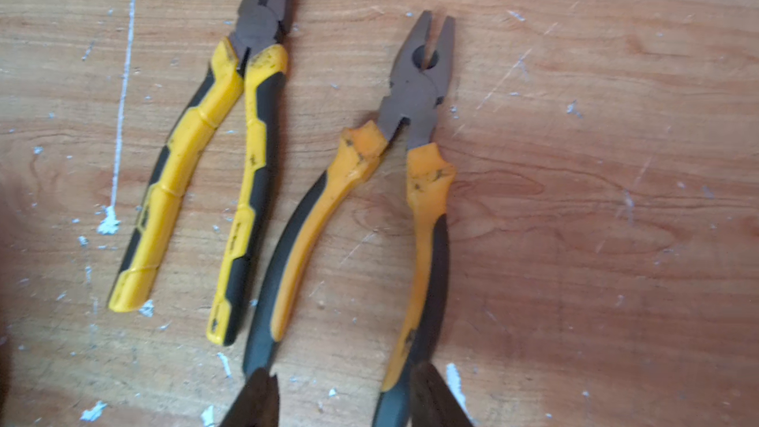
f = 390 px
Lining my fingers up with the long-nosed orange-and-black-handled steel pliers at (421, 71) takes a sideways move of 34mm to the right.
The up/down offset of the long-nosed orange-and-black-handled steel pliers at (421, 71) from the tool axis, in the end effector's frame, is 46mm up.
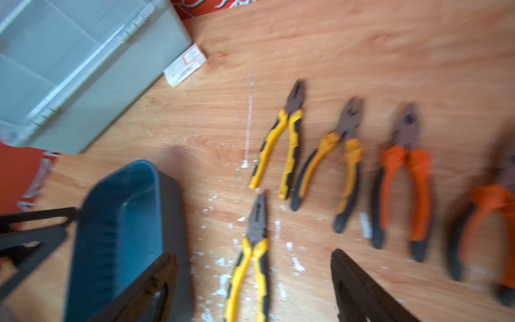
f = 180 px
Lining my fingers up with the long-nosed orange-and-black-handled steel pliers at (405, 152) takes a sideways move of 172mm to the right.
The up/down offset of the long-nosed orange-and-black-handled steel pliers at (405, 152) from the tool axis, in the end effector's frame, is 1mm up.
